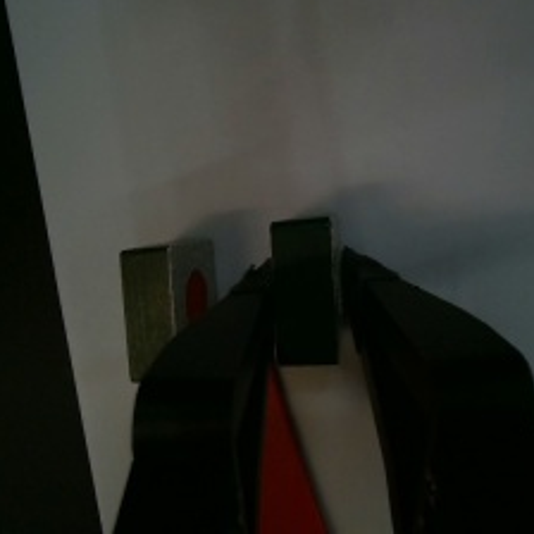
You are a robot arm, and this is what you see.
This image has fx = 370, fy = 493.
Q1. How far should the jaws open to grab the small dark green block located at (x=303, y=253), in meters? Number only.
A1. 0.020

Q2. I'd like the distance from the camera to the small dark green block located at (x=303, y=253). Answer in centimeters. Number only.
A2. 12.0

